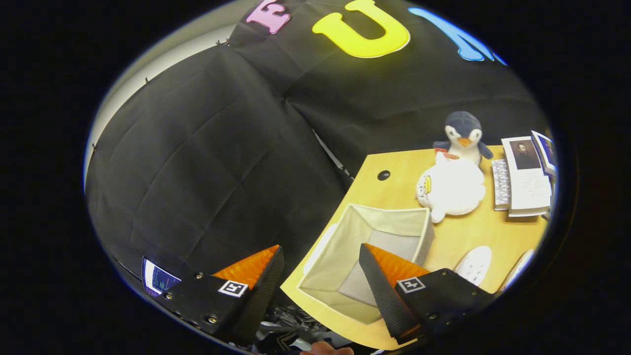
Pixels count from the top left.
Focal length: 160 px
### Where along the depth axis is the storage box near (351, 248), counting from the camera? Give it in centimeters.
About 37.4 centimeters

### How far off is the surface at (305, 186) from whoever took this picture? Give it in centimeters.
About 102.6 centimeters

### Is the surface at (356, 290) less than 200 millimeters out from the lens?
No

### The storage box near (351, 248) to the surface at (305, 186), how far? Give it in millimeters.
About 695 millimeters

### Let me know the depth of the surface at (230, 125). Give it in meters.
About 0.714 meters

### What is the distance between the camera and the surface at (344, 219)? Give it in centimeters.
About 36.6 centimeters

